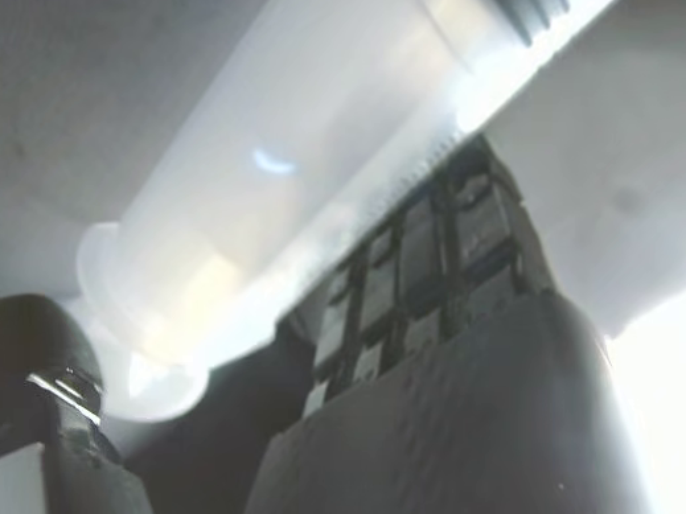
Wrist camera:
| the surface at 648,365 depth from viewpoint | 46.4 centimeters |
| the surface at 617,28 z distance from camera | 45.1 centimeters |
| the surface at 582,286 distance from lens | 47.5 centimeters |
